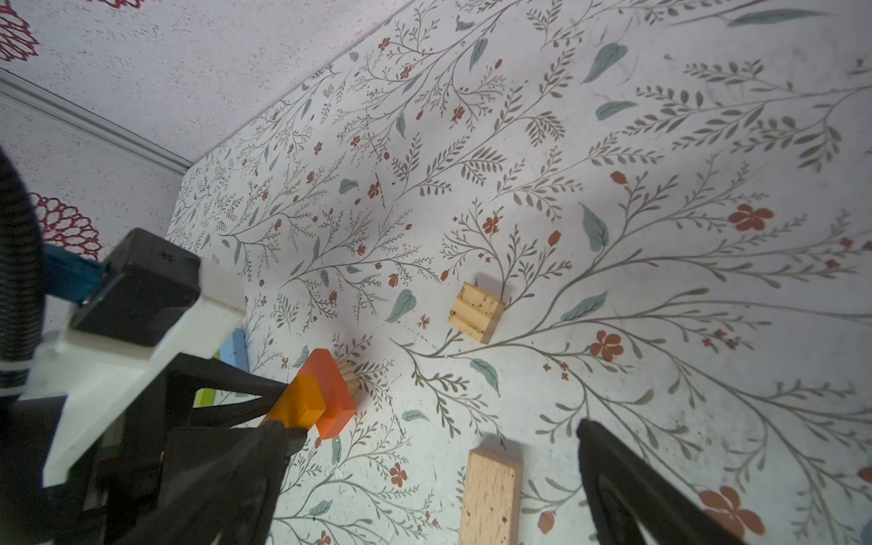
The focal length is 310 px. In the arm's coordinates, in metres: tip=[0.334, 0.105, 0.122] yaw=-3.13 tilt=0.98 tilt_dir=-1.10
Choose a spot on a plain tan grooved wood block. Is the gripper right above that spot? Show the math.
Plain tan grooved wood block: pixel (492, 491)
Spot straight below the gripper: (533, 417)
Gap right in the picture ≈ -0.023 m
Gap up in the picture ≈ -0.035 m
Picture right, in the arm's axes = (cos(yaw), sin(yaw)) = (cos(-3.13), sin(-3.13)) = (-1.000, -0.012)
Picture up, in the arm's axes = (-sin(yaw), cos(yaw)) = (0.012, -1.000)
Move = gap right × picture right + gap up × picture up = -0.023 × (-1.000, -0.012) + (-0.035) × (0.012, -1.000) = (0.023, 0.035) m
Goal = tip + move = (0.334, 0.105) + (0.023, 0.035) = (0.357, 0.140) m
Length of the move = √(0.023² + 0.035²) = 0.042 m
Lined up (within 0.02 m)? 0.042 ≥ 0.02, so no
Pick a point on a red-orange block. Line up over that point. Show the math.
Red-orange block: pixel (337, 405)
Spot straight below the gripper: (533, 417)
Gap right in the picture ≈ -0.135 m
Gap up in the picture ≈ 0.007 m
Picture right, in the arm's axes = (cos(yaw), sin(yaw)) = (cos(-3.13), sin(-3.13)) = (-1.000, -0.012)
Picture up, in the arm's axes = (-sin(yaw), cos(yaw)) = (0.012, -1.000)
Move = gap right × picture right + gap up × picture up = -0.135 × (-1.000, -0.012) + 0.007 × (0.012, -1.000) = (0.135, -0.005) m
Goal = tip + move = (0.334, 0.105) + (0.135, -0.005) = (0.469, 0.100) m
Length of the move = √(0.135² + (-0.005)²) = 0.135 m
Lined up already (within 0.02 m)? 0.135 ≥ 0.02, so no
